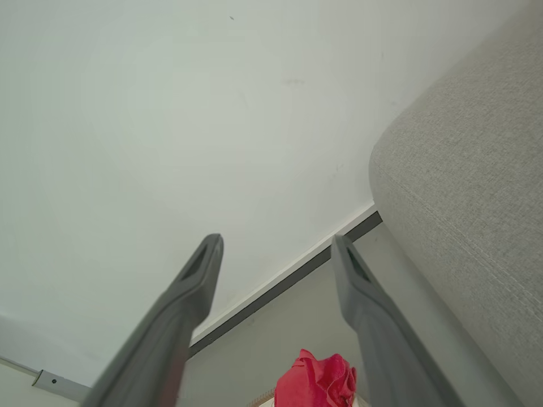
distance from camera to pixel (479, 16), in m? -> 0.552 meters
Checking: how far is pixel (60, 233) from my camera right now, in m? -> 0.710 meters
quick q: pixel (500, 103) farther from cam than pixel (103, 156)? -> nope
